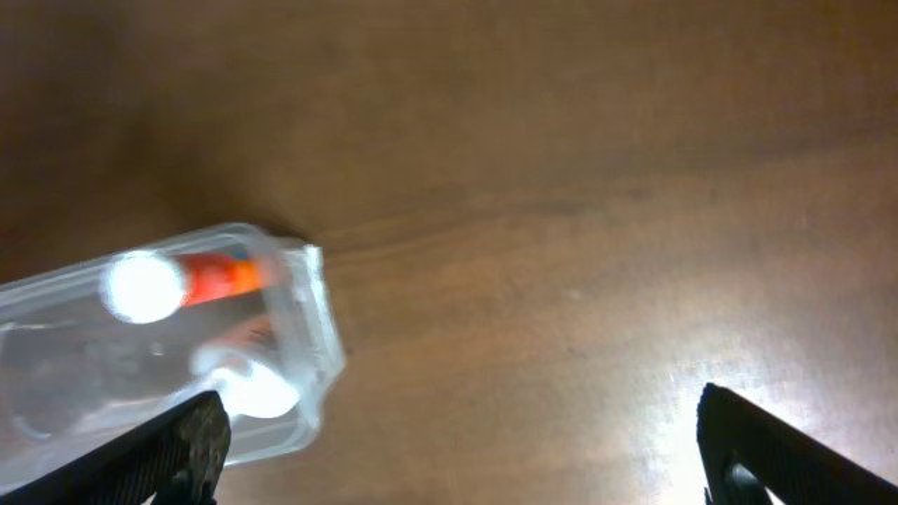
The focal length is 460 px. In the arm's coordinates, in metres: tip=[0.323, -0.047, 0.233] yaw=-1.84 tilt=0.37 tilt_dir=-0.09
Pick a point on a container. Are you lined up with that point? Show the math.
Container: at (98, 371)
Going straight down, the gripper lands at: (469, 278)
Offset right in the picture ≈ -0.304 m
Offset up in the picture ≈ -0.082 m
Picture right, in the arm's axes = (cos(yaw), sin(yaw)) = (cos(-1.84), sin(-1.84)) = (-0.266, -0.964)
Picture up, in the arm's axes = (-sin(yaw), cos(yaw)) = (0.964, -0.266)
Move = offset right * picture right + offset up * picture up = -0.304 * (-0.266, -0.964) + (-0.082) * (0.964, -0.266) = (0.002, 0.315) m
Goal = tip + move = (0.323, -0.047) + (0.002, 0.315) = (0.325, 0.268) m
Length of the move = sqrt(0.002^2 + 0.315^2) = 0.315 m
Lined up (within 0.02 m)? 0.315 >= 0.02, so no
